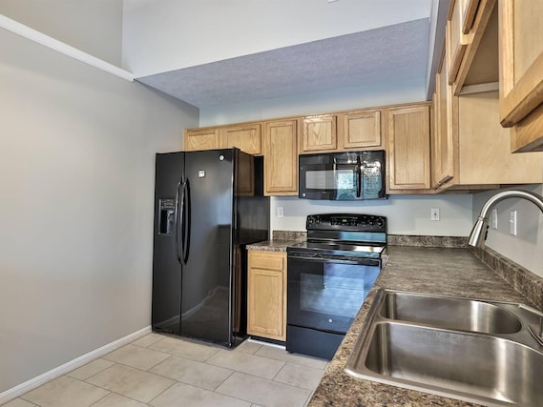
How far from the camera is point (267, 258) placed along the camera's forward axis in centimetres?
285

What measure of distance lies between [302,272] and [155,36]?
2442 mm

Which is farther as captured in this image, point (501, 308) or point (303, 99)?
point (303, 99)

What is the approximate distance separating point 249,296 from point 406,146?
76.5 inches

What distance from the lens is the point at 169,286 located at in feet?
9.71

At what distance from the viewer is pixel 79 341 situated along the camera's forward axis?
7.84 feet

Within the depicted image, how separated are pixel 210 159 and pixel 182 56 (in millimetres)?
893

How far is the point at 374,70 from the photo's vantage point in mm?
2654

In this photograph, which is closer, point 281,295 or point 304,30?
point 304,30

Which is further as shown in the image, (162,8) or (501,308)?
(162,8)

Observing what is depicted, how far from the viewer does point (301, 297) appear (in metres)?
2.67

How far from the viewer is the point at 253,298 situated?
2.89m

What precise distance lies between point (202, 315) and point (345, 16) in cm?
266

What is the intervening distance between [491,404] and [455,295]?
760 mm

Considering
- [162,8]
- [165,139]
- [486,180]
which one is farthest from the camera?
[165,139]

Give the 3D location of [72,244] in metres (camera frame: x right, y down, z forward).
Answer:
(-1.54, 0.32, 2.33)

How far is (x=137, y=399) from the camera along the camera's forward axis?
1.99 metres

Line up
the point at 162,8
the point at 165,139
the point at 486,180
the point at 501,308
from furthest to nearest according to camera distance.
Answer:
the point at 165,139
the point at 162,8
the point at 486,180
the point at 501,308

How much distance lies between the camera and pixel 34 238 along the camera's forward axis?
6.86 ft

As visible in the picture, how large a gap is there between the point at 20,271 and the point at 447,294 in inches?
98.6

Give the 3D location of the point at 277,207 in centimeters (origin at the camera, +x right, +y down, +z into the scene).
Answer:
(6, 4, 342)

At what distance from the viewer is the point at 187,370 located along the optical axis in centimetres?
237

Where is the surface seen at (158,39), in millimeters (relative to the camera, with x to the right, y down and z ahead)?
(-993, -1444, 2681)
